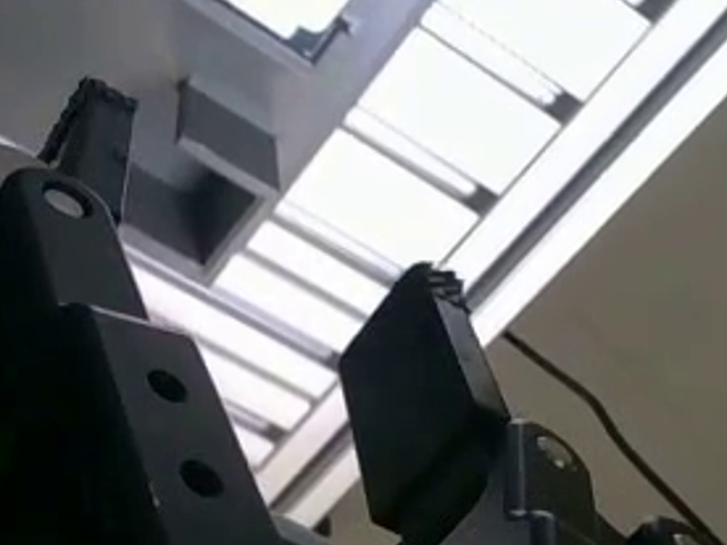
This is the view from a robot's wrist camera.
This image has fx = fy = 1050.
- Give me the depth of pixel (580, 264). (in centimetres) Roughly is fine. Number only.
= 139
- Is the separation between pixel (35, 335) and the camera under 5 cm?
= no
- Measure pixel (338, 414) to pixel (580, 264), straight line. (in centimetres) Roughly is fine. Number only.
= 104
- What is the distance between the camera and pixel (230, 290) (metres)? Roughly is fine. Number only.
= 0.36
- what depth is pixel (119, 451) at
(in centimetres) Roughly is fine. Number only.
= 8
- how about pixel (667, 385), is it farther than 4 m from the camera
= no
